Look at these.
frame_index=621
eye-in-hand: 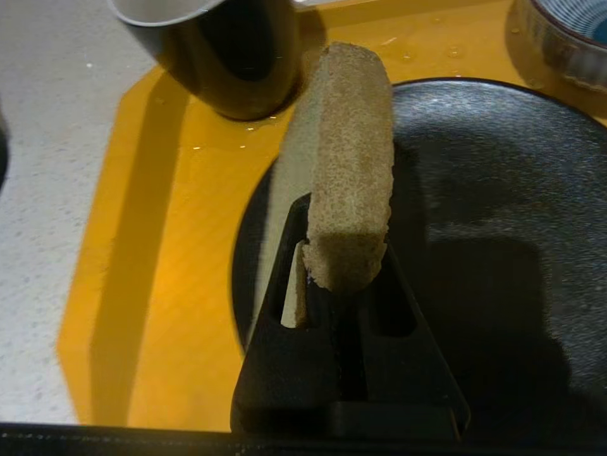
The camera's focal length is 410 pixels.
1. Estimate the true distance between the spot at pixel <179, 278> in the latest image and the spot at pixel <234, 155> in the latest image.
3.3 inches.
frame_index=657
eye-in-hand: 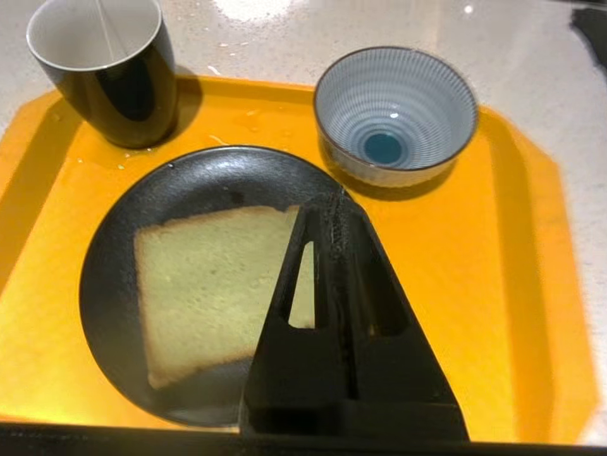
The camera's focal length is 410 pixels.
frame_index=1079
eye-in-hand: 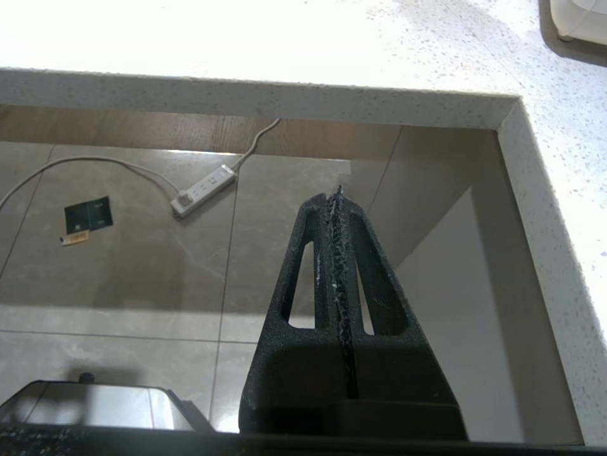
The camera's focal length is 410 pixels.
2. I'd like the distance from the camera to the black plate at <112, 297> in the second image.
10.3 inches.
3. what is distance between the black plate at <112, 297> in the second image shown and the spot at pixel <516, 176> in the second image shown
11.7 inches.
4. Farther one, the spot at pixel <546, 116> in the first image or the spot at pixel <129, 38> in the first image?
The spot at pixel <129, 38> in the first image.
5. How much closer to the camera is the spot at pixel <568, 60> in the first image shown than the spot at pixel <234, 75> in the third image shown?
4.6 inches.
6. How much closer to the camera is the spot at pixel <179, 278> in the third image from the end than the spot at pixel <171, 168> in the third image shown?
41.1 inches.
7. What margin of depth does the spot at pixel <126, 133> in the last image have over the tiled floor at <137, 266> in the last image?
9.4 inches.
